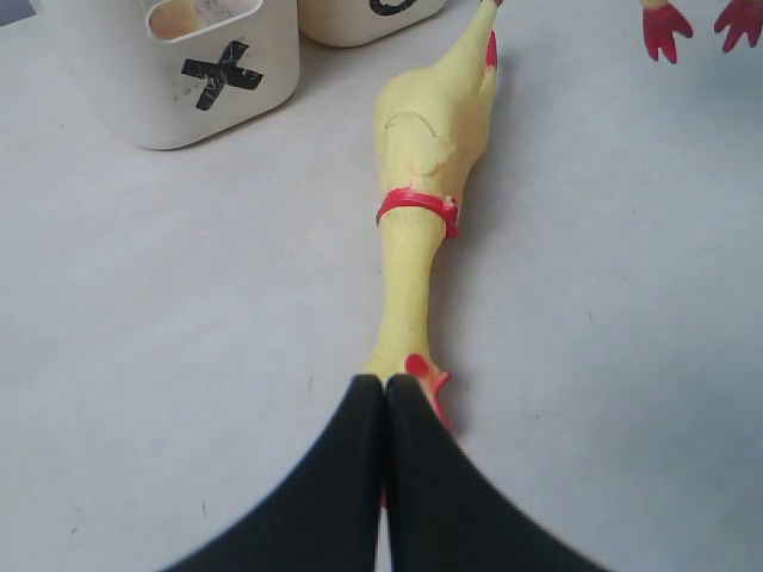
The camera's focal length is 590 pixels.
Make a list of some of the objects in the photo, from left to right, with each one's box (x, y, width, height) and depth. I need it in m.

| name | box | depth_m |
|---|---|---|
| white plastic bin | [43, 0, 256, 149] | 0.399 |
| yellow rubber chicken | [365, 0, 137, 427] | 0.350 |

